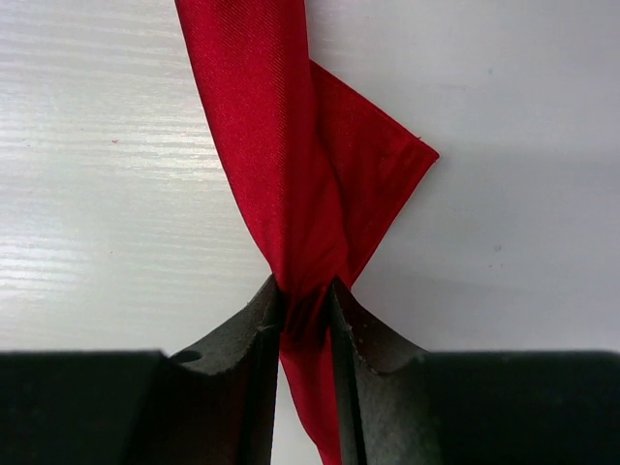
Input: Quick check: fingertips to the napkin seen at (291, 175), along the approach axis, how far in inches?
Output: About 0.7 inches
